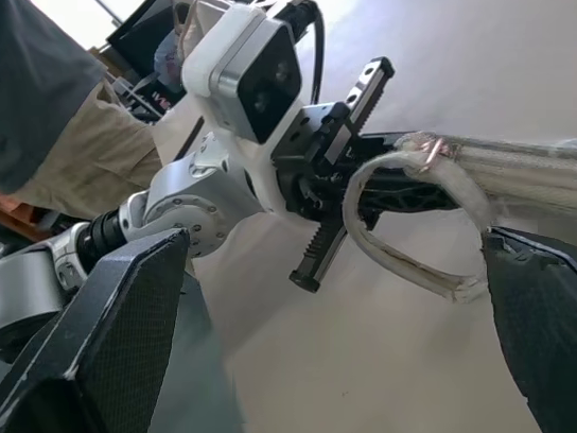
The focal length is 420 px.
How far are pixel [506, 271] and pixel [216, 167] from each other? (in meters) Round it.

0.19 meters

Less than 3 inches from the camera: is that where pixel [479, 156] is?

no

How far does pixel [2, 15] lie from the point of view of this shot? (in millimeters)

863 millimeters

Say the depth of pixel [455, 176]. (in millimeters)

141 millimeters

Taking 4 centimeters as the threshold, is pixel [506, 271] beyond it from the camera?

yes

